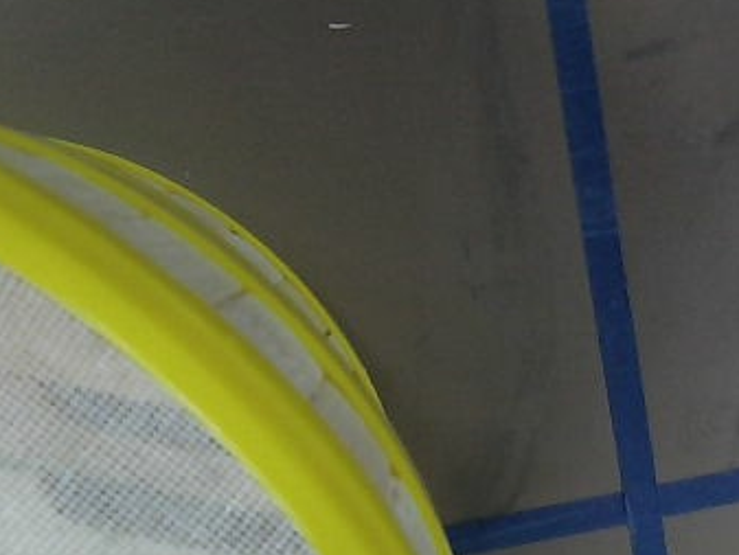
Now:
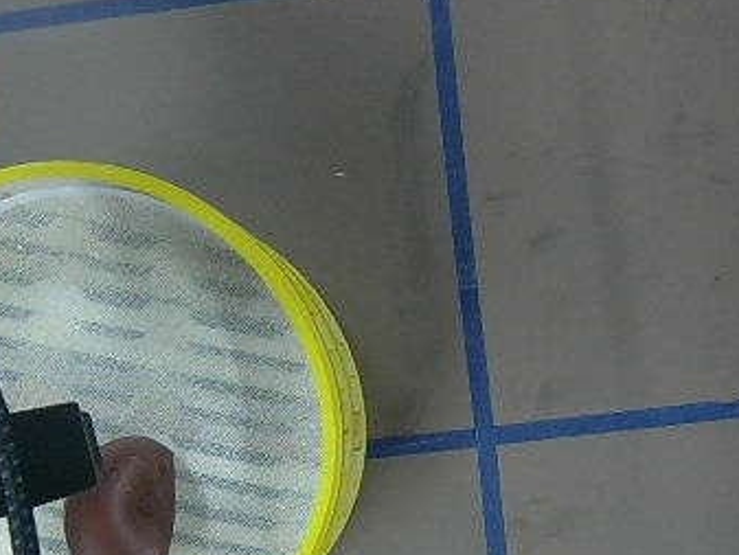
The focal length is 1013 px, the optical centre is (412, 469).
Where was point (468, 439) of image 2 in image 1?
[611, 512]
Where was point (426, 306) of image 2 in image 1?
[523, 274]
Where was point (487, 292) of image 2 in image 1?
[638, 240]
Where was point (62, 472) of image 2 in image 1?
moved
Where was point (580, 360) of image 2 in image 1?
out of view
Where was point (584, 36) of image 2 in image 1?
out of view
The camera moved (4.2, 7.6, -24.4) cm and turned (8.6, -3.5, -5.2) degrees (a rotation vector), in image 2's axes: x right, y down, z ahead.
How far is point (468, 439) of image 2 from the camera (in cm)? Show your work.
Match in image 1: (611, 512)
Lens distortion: small
With the camera's turn undone = (611, 512) rotated by (-8.6, 3.5, 5.2) degrees = (669, 690)
Parallax in y = 690 - 439 = 251 px
Pixels from centre = 690 - 469 = 221 px
Depth = (focal length * move down - pixels from centre * move ahead) / parallax = (1013 * 7.6 - 221 * (-24.4)) / 251 = (7698.8 - (-5392.4)) / 251 = 13091.2 / 251 = 52.2 cm
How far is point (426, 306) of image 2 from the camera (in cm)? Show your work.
Match in image 1: (523, 274)
Lens distortion: small
With the camera's turn undone = (523, 274) rotated by (-8.6, 3.5, 5.2) degrees = (594, 441)
Parallax in x = 594 - 426 = 168 px
Pixels from centre = 594 - 412 = 182 px
Depth = (focal length * move right - pixels from centre * move ahead) / parallax = (1013 * 4.2 - 182 * (-24.4)) / 168 = (4254.6 - (-4440.8)) / 168 = 8695.4 / 168 = 51.8 cm
